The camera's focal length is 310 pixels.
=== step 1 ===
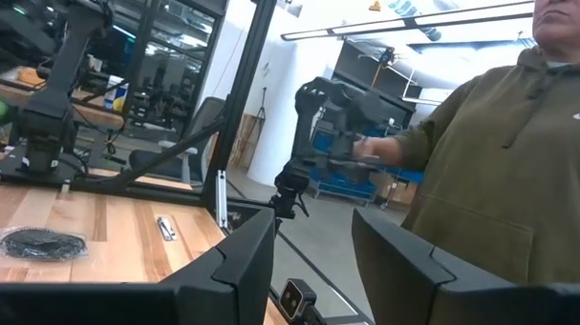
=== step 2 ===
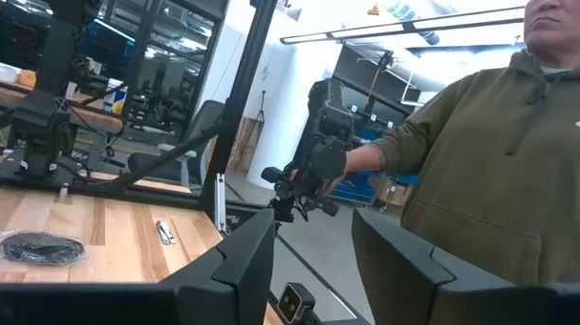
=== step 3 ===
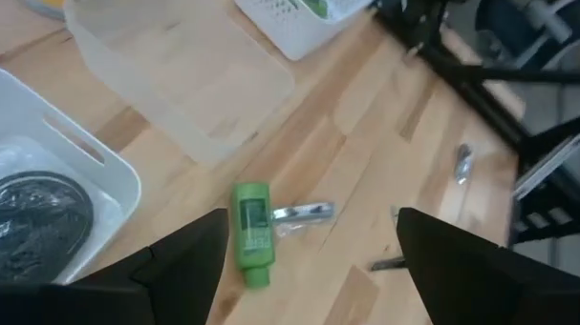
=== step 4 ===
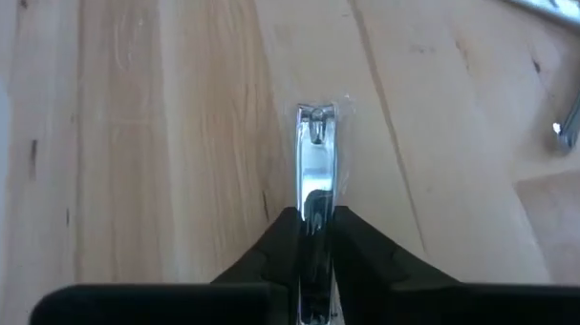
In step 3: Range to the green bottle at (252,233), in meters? 0.29
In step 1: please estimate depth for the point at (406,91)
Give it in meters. 5.28
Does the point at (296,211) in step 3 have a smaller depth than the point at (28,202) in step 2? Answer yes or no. yes
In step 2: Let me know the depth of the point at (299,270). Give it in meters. 2.59
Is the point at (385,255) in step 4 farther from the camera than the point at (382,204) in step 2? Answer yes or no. no
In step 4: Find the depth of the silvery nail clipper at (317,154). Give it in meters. 0.11
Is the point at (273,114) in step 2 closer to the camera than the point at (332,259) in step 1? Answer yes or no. no
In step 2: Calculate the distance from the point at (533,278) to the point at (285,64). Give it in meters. 4.50
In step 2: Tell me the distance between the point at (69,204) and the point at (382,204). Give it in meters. 4.75
